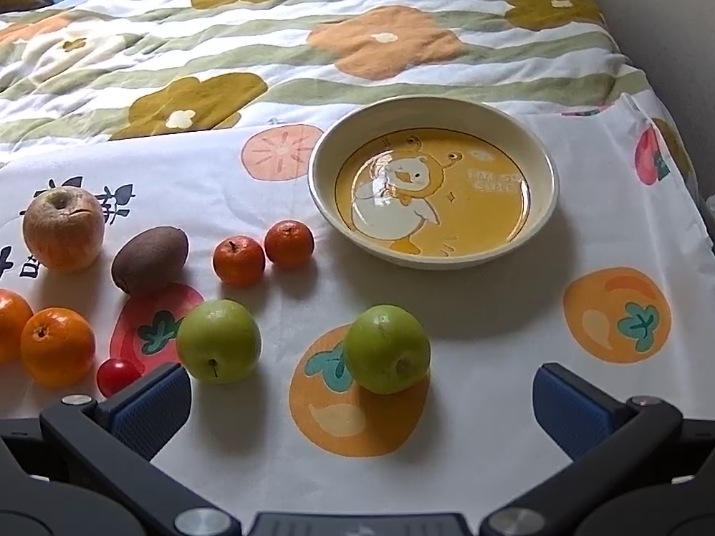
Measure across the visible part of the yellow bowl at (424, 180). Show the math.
Real span ≈ 20.1 cm
Edge pixels: (309, 182), (557, 182)
Span in pixels = 557 - 309 = 248 px
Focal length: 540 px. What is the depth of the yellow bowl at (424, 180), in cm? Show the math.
Distance from the camera = focal length * real span / span in pixels = 540 * 20.1 / 248 = 43.8 cm
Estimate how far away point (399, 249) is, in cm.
40.7
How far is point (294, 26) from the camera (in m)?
1.038
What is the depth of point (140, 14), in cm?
116.4
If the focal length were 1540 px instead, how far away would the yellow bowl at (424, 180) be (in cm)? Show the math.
Distance from the camera = focal length * real span / span in pixels = 1540 * 20.1 / 248 = 124.8 cm
